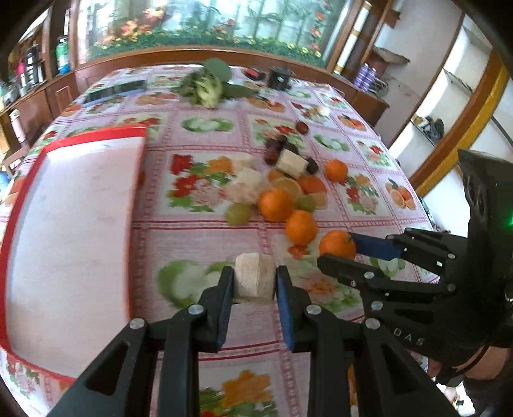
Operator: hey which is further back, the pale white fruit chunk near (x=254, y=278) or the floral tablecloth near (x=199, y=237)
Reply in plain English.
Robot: It would be the floral tablecloth.
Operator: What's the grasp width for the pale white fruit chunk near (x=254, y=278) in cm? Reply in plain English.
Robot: 2.4 cm, roughly.
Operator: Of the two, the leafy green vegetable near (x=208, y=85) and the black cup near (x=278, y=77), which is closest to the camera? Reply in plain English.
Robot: Pretty sure it's the leafy green vegetable.
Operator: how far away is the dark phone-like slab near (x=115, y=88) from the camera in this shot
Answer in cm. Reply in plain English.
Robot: Roughly 30.5 cm from the viewpoint.
